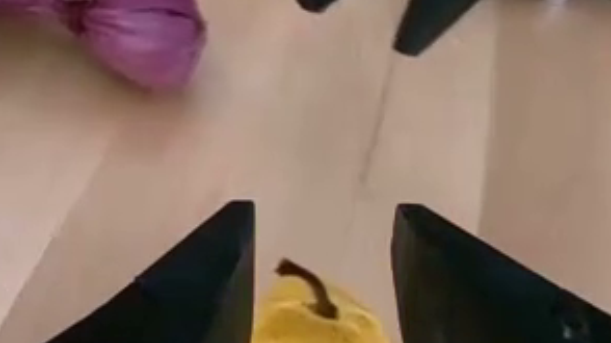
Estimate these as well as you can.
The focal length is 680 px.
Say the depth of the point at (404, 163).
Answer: approximately 275 millimeters
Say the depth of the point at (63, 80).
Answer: approximately 269 millimeters
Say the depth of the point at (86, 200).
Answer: approximately 237 millimeters
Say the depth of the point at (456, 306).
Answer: approximately 82 millimeters
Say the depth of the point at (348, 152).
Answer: approximately 274 millimeters
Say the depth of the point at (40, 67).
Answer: approximately 270 millimeters
